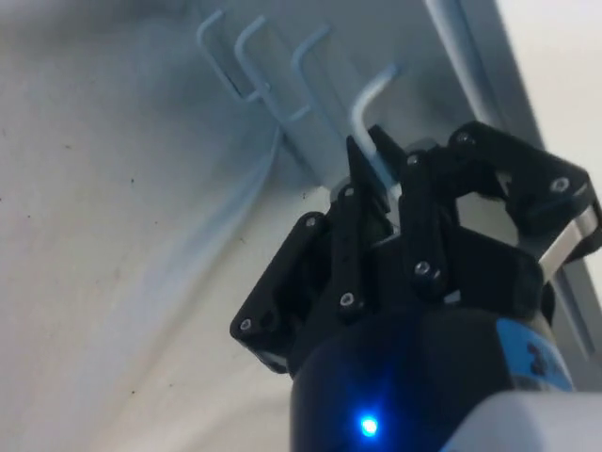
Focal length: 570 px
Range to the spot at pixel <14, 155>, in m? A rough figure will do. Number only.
0.44
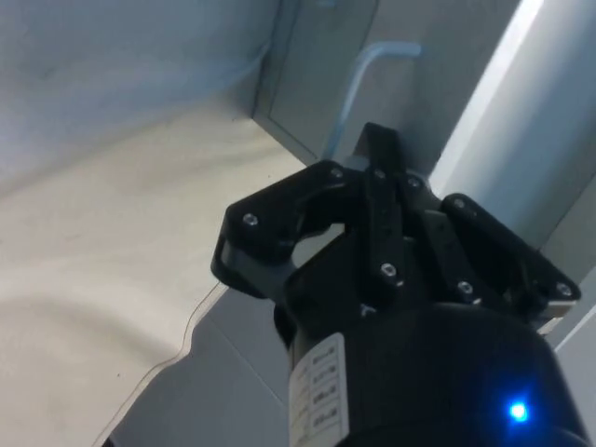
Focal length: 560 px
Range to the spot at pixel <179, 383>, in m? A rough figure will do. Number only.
1.54
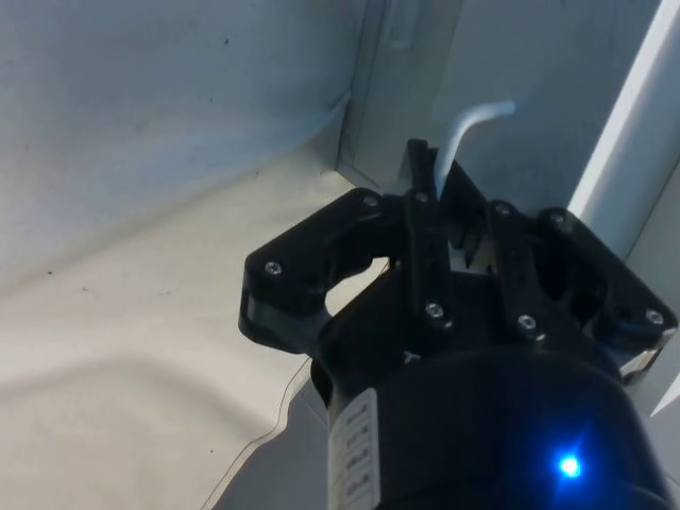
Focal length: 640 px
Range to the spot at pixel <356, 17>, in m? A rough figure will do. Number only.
0.53
